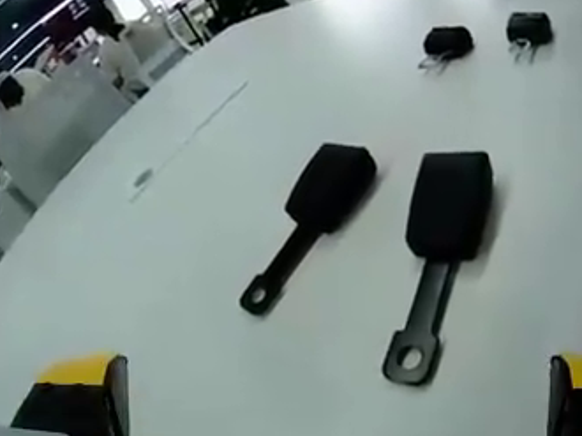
From the camera, how far is pixel column 34, row 269? Round it. The depth is 58 cm.
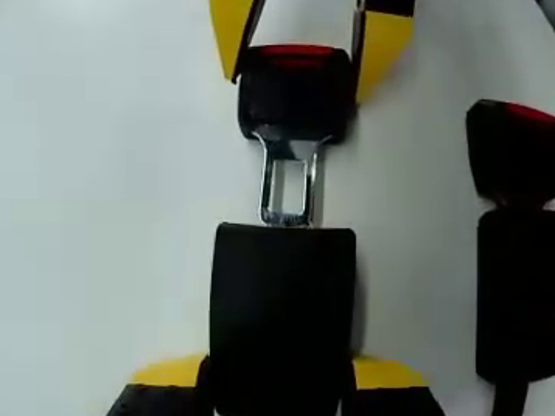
From the camera, how far is pixel column 223, row 232? Round it. The depth is 11 cm.
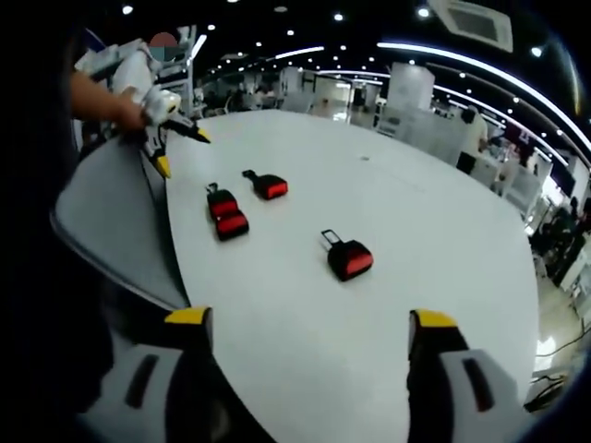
From the camera, how far is pixel column 266, row 389? Round it. The depth is 14 cm.
